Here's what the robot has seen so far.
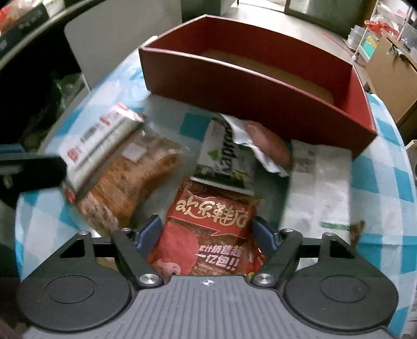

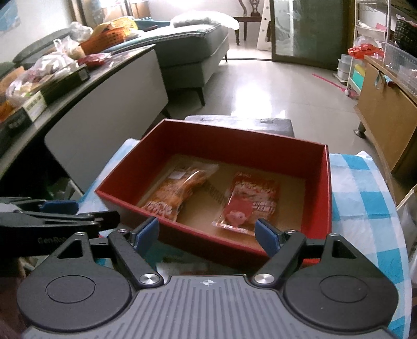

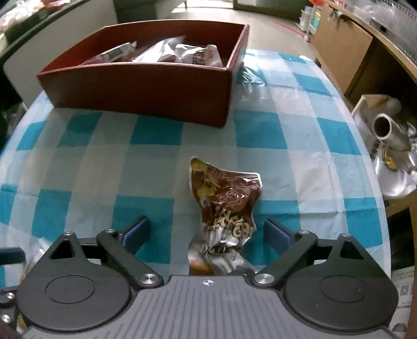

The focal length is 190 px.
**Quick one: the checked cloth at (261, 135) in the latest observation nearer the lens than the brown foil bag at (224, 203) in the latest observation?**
no

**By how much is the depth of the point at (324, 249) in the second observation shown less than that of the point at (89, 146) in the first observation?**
0.13 m

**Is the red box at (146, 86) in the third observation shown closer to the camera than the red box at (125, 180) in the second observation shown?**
yes

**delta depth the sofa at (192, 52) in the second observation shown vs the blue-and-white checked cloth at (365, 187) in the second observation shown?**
0.50 m

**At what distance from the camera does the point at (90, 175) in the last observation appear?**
0.17 m

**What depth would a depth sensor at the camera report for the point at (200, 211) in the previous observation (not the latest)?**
0.28 m

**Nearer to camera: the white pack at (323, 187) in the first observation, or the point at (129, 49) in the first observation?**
the white pack at (323, 187) in the first observation

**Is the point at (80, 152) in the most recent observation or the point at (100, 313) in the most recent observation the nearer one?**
the point at (100, 313) in the most recent observation

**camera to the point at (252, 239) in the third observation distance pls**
0.15 m

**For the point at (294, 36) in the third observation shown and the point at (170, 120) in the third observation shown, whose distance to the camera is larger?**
the point at (294, 36) in the third observation shown

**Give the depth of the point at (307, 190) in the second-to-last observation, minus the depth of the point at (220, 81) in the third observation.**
0.12 m

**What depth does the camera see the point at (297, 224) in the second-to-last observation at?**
0.24 m

